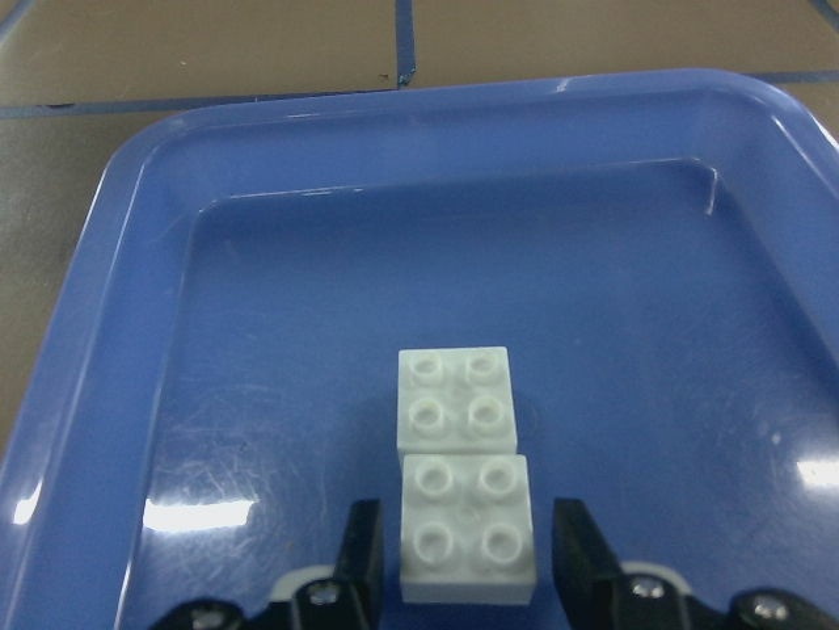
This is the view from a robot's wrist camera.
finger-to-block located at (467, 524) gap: 1.5 cm
